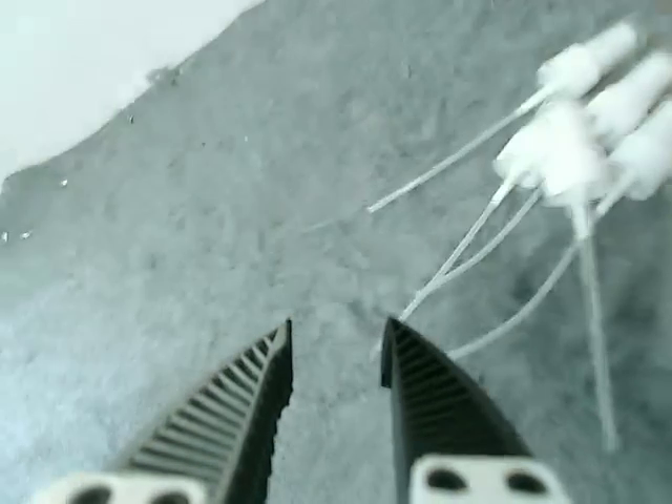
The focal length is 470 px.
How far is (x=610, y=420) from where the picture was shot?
0.600 feet

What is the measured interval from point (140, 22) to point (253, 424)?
1.793 ft

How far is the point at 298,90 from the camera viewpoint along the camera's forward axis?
13.95 inches

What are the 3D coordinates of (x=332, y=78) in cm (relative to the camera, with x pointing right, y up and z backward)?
(-0.2, 12.9, -34.3)

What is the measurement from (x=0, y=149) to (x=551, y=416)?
72.1 centimetres

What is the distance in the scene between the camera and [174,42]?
53.4cm

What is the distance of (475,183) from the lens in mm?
247

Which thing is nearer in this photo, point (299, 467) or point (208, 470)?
point (208, 470)

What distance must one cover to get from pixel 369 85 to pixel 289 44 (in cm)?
9.6

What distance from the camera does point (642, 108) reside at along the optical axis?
206 mm

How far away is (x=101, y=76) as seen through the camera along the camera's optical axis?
56.5 cm

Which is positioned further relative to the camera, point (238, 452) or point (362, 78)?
point (362, 78)

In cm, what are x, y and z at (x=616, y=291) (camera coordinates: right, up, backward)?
(11.6, -1.4, -19.5)

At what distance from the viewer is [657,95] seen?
208 mm

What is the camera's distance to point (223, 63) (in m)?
0.42

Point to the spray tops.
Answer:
(572, 137)

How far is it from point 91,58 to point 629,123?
1.823 feet

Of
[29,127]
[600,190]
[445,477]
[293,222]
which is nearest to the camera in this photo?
[445,477]
